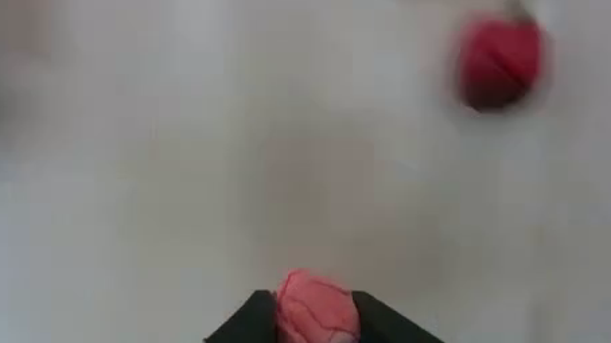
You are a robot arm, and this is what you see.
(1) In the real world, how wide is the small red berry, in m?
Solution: 0.018
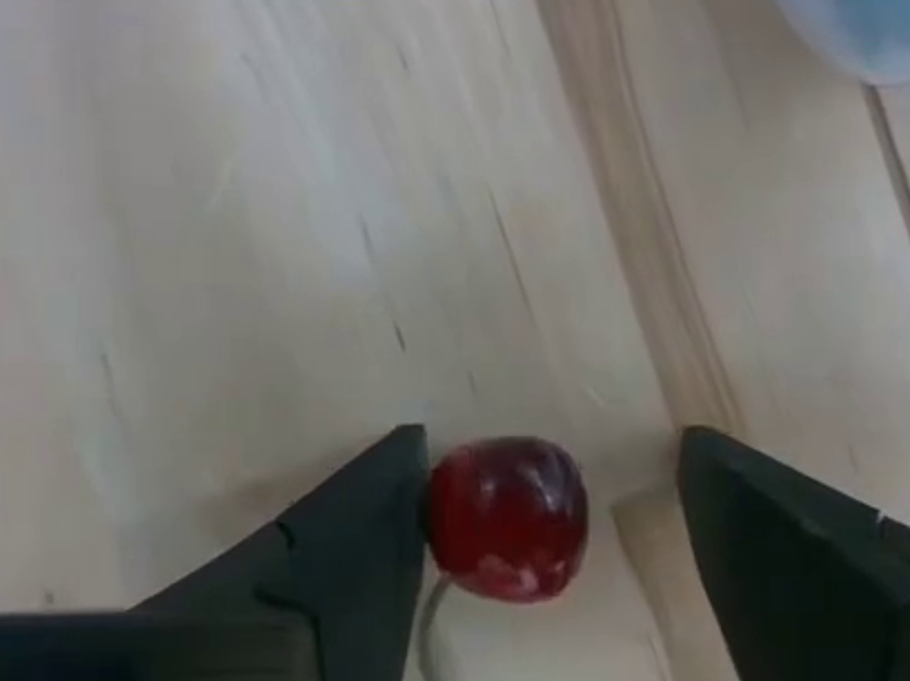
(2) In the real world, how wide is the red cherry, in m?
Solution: 0.022
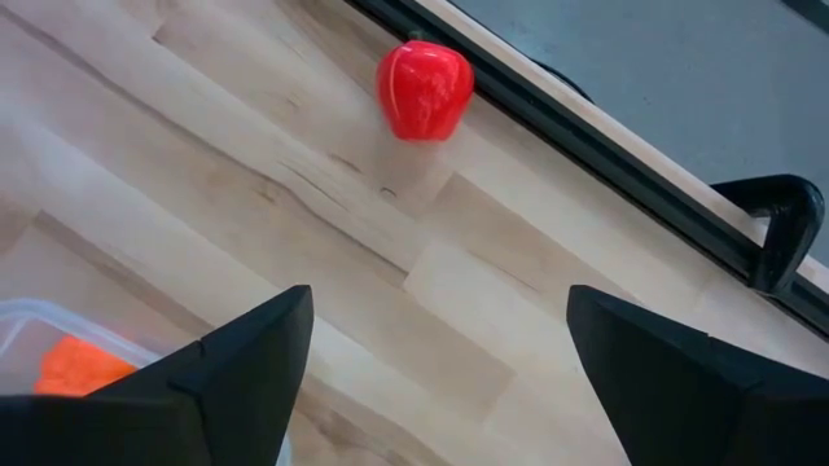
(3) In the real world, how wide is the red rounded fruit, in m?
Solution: 0.057
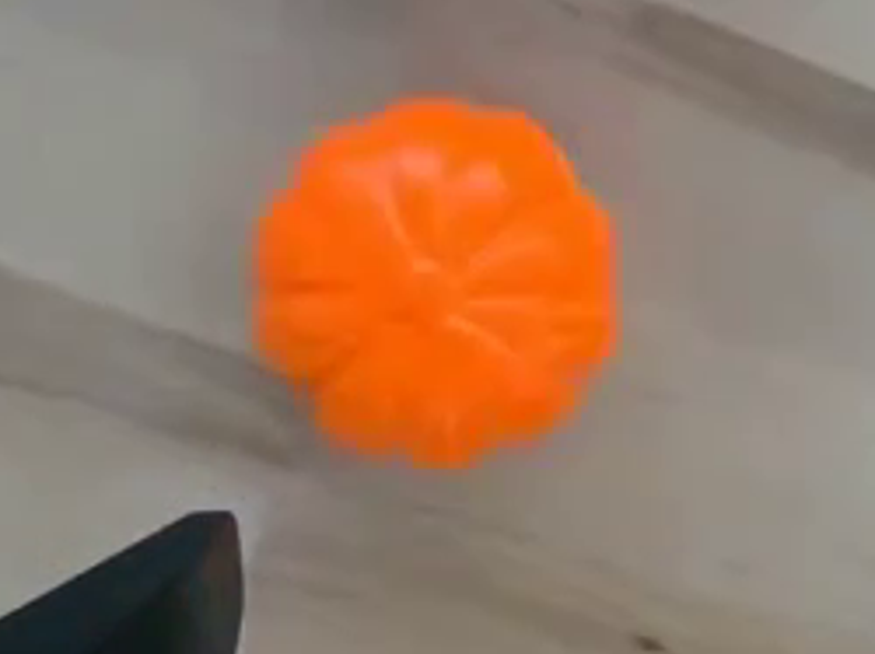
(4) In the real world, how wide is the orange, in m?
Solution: 0.048
